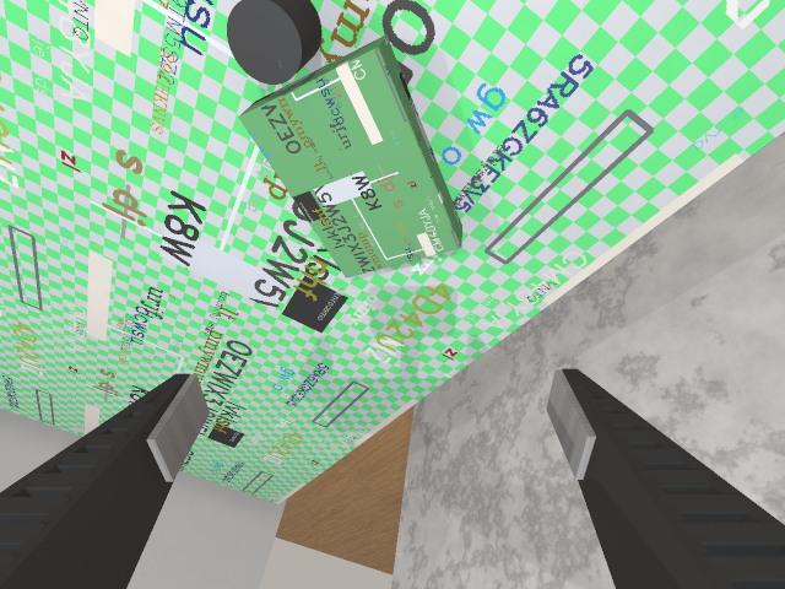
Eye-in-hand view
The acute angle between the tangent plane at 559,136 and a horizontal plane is 0 deg.
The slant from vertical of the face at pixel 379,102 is 90 deg.
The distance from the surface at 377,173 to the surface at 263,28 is 0.087 m.
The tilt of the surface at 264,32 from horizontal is 0 deg.
